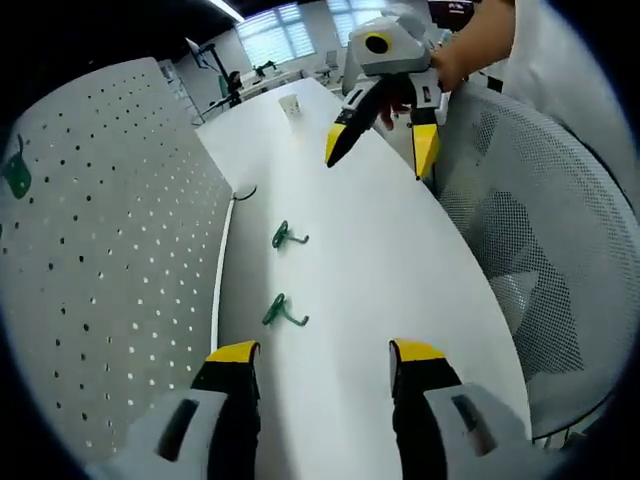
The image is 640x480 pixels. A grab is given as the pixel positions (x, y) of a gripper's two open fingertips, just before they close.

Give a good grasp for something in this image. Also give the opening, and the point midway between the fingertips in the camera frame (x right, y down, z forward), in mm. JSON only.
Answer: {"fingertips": [[268, 241], [299, 231]], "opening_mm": 52, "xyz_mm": [-59, -12, 312]}

